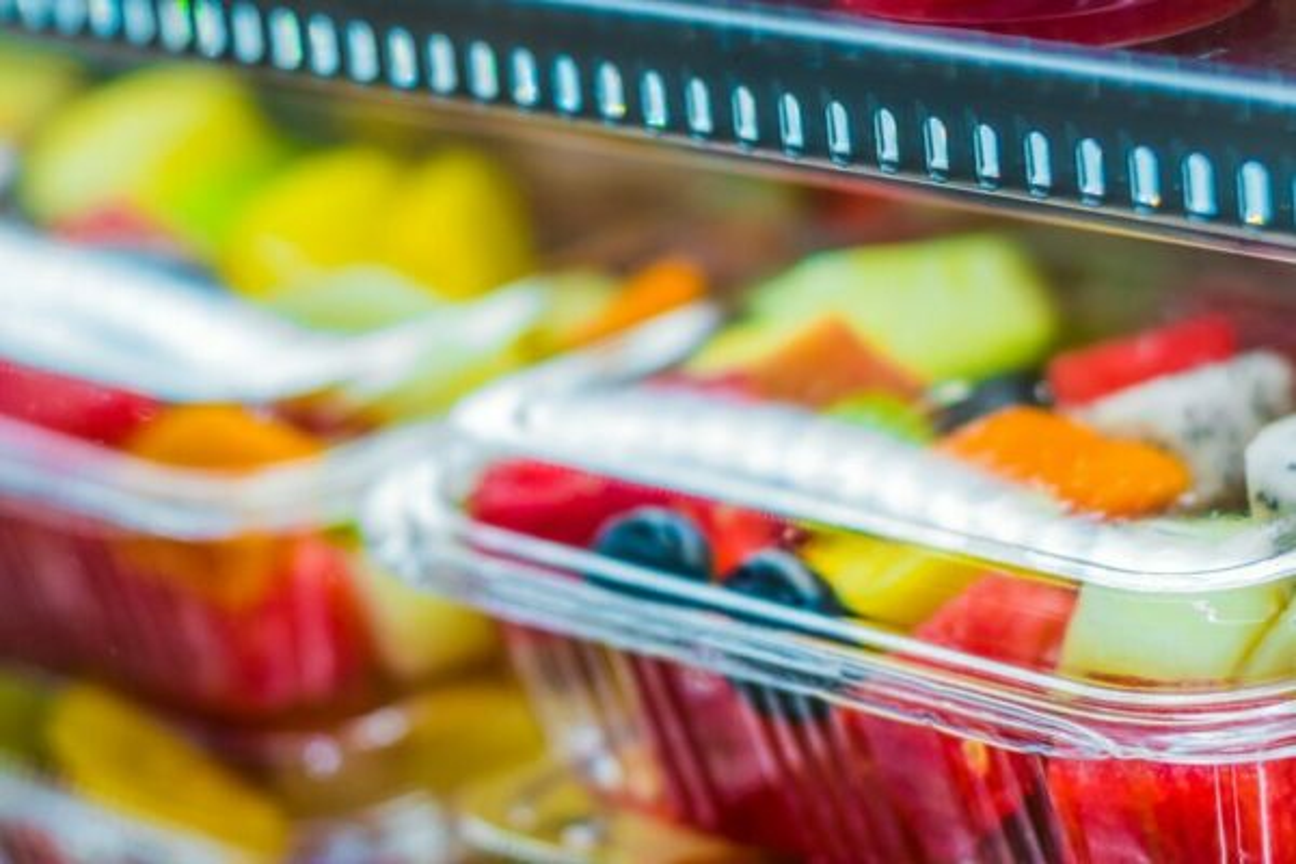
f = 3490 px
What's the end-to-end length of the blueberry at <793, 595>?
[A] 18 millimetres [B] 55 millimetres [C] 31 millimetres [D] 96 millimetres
[A] 18 millimetres
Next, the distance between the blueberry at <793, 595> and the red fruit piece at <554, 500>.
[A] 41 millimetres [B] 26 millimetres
[A] 41 millimetres
